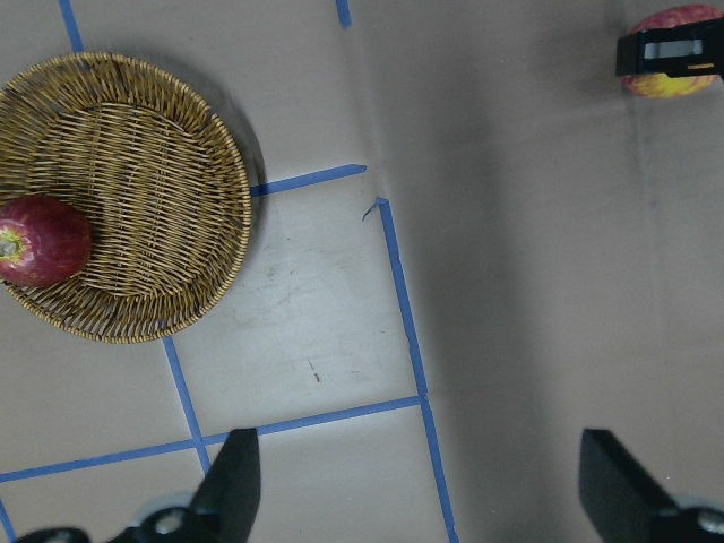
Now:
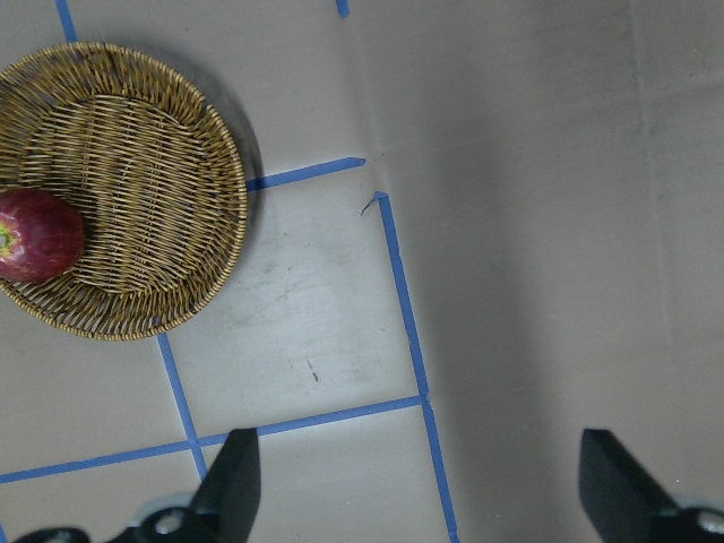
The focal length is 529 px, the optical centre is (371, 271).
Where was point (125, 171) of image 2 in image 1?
[130, 177]
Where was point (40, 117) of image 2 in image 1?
[46, 124]
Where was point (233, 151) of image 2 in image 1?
[238, 159]
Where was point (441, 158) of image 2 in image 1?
[440, 166]
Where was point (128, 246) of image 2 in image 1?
[134, 250]
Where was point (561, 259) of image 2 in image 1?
[557, 264]
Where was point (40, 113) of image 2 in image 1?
[46, 120]
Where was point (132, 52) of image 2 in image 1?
[139, 62]
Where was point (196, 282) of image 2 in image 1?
[200, 286]
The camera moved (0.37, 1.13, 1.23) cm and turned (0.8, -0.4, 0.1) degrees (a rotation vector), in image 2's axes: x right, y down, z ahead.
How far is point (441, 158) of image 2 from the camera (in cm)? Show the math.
Same point in image 1: (440, 166)
Lens distortion: small
Without the rotation = (440, 166) rotated by (-0.8, 0.4, -0.1) degrees = (443, 173)
Shift in y = 173 - 158 = 15 px
Pixels from centre = 173 - 271 = -98 px
Depth = (focal length · move down - pixels from centre · move ahead) / shift = (529 · 1.13 - (-98) · 1.23) / 15 = (597.77 - (-120.54)) / 15 = 718.31 / 15 = 47.9 cm
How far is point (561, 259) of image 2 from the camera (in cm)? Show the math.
Same point in image 1: (557, 264)
Lens distortion: small
Without the rotation = (557, 264) rotated by (-0.8, 0.4, -0.1) degrees = (561, 271)
Shift in y = 271 - 259 = 12 px
Pixels from centre = 271 - 271 = 0 px
Depth = (focal length · move down - pixels from centre · move ahead) / shift = (529 · 1.13 - 0 · 1.23) / 12 = (597.77 - 0) / 12 = 597.77 / 12 = 49.8 cm
